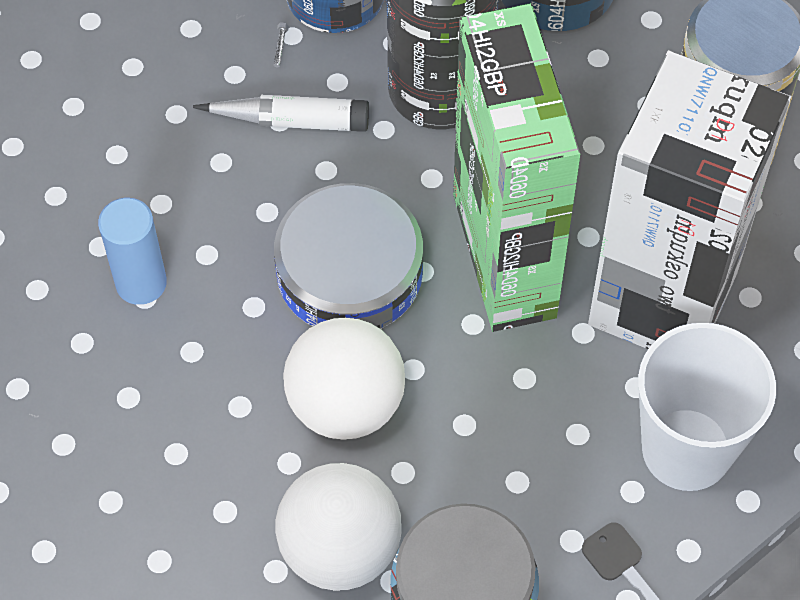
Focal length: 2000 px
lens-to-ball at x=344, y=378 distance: 106 cm
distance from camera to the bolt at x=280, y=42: 123 cm
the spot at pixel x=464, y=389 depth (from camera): 113 cm
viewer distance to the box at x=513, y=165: 98 cm
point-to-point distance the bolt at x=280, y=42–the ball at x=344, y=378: 27 cm
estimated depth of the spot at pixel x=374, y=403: 107 cm
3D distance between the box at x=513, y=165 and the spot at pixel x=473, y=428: 19 cm
